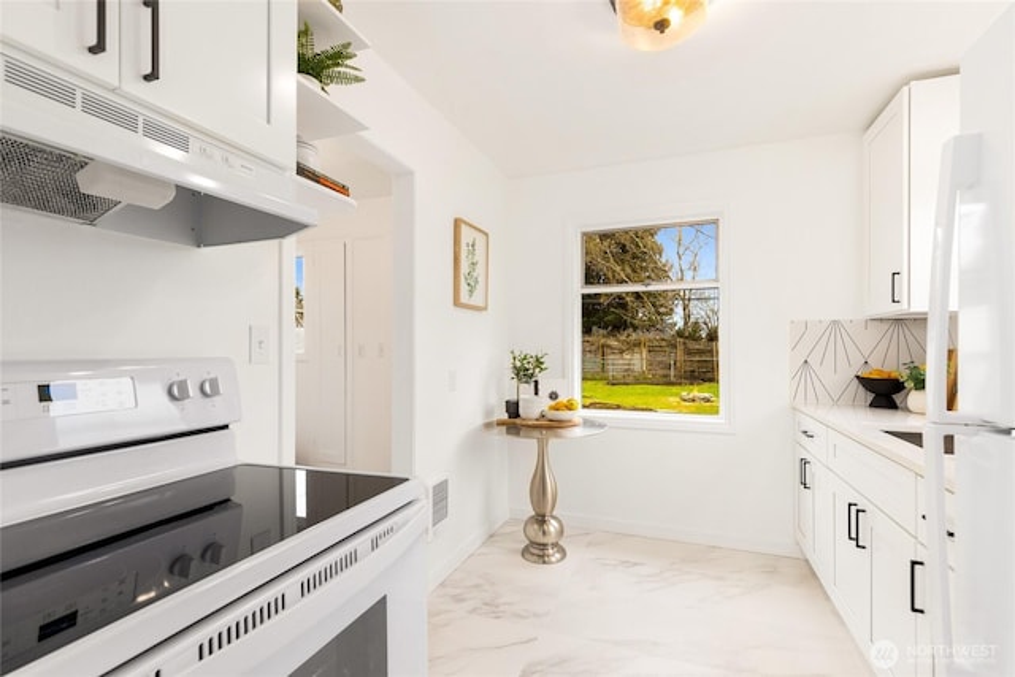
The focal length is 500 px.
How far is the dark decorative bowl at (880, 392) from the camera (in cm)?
265.8
